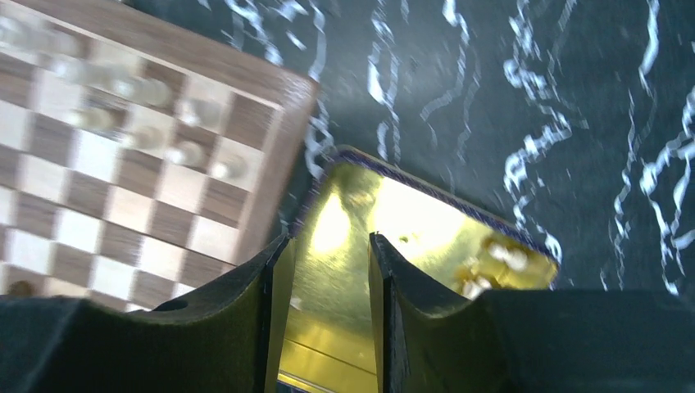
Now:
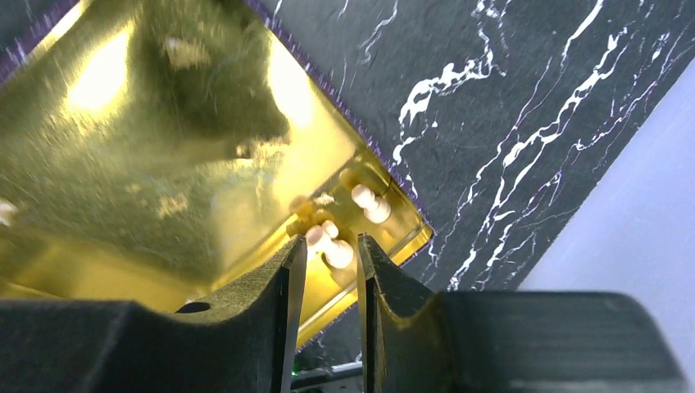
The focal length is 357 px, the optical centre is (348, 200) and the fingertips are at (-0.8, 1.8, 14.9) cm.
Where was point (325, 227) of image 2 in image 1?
[478, 281]
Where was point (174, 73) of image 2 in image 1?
[355, 209]
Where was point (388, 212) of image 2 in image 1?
[525, 258]
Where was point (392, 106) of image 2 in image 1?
[495, 182]
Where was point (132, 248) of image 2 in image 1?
[356, 317]
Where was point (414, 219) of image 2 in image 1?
[544, 258]
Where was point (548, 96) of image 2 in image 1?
[653, 117]
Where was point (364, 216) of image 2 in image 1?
[507, 267]
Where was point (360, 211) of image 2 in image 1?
[502, 264]
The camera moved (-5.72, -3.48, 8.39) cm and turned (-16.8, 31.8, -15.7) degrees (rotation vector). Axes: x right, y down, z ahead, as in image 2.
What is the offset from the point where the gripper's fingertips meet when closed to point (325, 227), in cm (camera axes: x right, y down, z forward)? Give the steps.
In image 1: (478, 281)
Lens distortion: small
Without the rotation = (478, 281) rotated by (16.8, -31.8, 15.7) degrees = (263, 176)
Disparity in x = 263 - 325 = -62 px
Pixels from centre = 263 - 348 = -85 px
Depth = (focal length * move right - pixels from centre * move ahead) / disparity = (357 * (-5.72) - (-85) * 8.39) / (-62) = (-2042.04 - (-713.15)) / (-62) = -1328.89 / (-62) = 21.4 cm
Right of the camera = (x - centre x) * depth / focal length = (325 - 348) * 21.4 / 357 = -1.4 cm
Down from the camera = (y - centre y) * depth / focal length = (227 - 200) * 21.4 / 357 = 1.6 cm
From the fingertips = (right, down, depth) - fingertips = (-1.4, 1.6, 21.4) - (-0.8, 1.8, 14.9) = (-0.6, -0.2, 6.5) cm
Between the fingers? no
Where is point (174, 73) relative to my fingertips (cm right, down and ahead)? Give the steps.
In image 1: (355, 209)
Lens distortion: small, but there's too little parallax to triangulate reliably
Depth by eye ≈ 14.2 cm
Right of the camera = (x - centre x) * depth / focal length = (174 - 348) * 14.2 / 357 = -6.9 cm
Down from the camera = (y - centre y) * depth / focal length = (73 - 200) * 14.2 / 357 = -5.1 cm
From the fingertips = (right, down, depth) - fingertips = (-6.9, -5.1, 14.2) - (-0.8, 1.8, 14.9) = (-6.1, -6.9, -0.7) cm
Between the fingers? no
